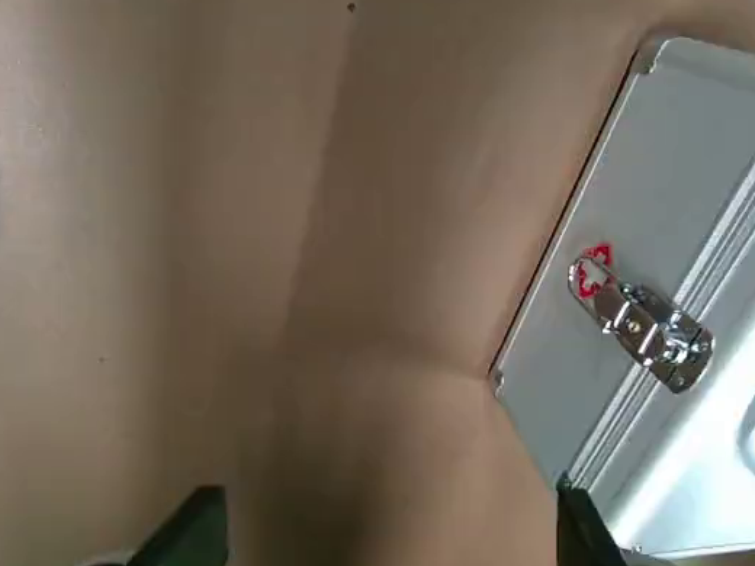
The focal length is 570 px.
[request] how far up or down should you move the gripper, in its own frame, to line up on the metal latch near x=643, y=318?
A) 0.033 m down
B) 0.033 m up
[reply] B
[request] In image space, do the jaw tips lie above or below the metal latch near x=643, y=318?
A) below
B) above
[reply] A
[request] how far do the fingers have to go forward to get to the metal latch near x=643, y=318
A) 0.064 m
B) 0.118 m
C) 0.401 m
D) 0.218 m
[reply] B
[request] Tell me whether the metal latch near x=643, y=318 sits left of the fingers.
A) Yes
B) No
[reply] B
